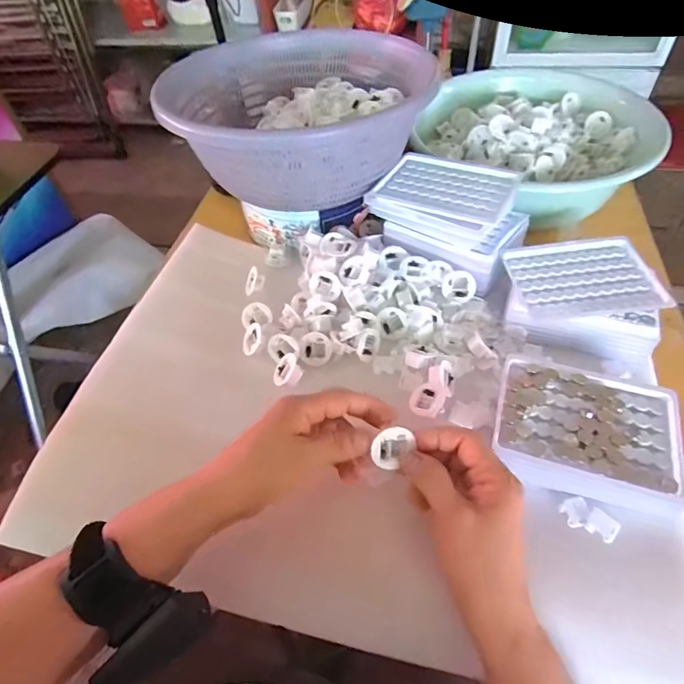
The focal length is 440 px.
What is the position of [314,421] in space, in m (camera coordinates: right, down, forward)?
(-0.019, 0.057, 0.317)

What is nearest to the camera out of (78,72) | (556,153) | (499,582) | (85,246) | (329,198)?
(499,582)

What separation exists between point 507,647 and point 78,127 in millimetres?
2511

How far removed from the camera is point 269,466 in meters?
0.30

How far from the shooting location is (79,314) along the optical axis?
4.250ft

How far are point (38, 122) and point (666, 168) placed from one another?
9.545 ft

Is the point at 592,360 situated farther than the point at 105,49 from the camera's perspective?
No

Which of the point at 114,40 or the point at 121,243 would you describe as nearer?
the point at 121,243

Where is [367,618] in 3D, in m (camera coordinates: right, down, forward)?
(0.019, 0.207, 0.333)

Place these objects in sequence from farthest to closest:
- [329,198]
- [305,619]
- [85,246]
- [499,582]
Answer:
[85,246], [329,198], [305,619], [499,582]

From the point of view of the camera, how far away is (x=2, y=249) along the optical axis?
51.99 inches

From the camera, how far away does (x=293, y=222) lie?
51.5 cm

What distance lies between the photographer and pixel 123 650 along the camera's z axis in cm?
26.5

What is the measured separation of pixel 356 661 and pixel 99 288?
121.3 centimetres

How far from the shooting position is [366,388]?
0.43 meters

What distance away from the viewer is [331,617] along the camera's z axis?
332 millimetres

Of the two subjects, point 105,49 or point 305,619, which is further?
point 105,49

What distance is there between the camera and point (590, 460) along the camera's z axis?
0.32 metres

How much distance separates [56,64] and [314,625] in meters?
2.35

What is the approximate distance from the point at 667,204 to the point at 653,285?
7.236 ft

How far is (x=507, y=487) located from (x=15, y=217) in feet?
5.11

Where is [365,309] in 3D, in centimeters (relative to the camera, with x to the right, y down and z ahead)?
(2.4, -3.4, 45.7)

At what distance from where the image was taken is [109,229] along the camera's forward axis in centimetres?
151.7
